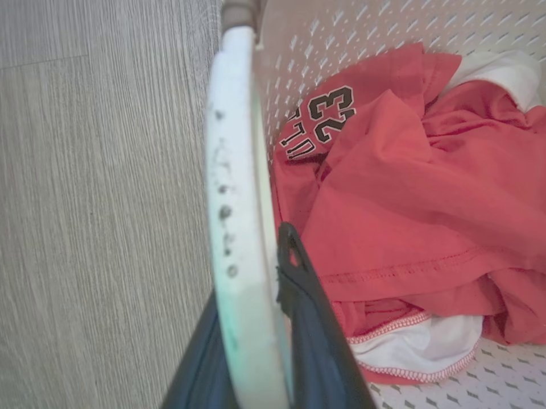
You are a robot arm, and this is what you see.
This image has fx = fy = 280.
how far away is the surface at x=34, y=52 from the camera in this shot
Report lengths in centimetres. 22.4 cm
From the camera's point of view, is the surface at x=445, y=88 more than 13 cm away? yes
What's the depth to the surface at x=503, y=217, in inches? 5.4 in
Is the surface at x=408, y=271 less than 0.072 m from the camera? no
